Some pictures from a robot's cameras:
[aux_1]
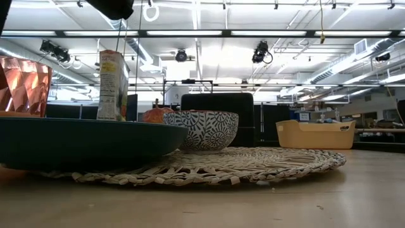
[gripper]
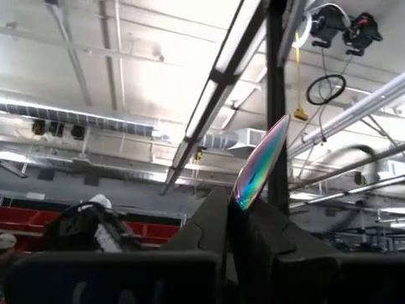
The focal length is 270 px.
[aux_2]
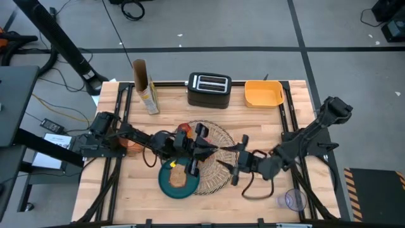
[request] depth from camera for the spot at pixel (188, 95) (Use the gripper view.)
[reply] The camera is 3.13 meters from the spot at pixel (188, 95).
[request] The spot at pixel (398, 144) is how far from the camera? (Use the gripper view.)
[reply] It's 3.29 meters away.
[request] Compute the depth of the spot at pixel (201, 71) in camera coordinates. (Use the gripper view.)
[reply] Its depth is about 2.78 meters.
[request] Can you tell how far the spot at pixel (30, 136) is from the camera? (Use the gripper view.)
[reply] I'd say 4.27 meters.
